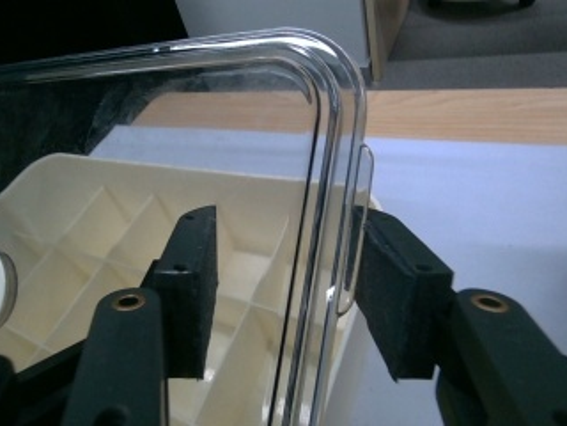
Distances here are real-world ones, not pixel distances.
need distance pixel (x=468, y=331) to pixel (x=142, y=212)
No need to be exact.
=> 10 in
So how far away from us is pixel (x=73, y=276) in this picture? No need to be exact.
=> 11 in
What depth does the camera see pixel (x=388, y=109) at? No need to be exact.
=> 15 in
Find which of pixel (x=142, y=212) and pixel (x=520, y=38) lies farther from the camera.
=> pixel (x=520, y=38)
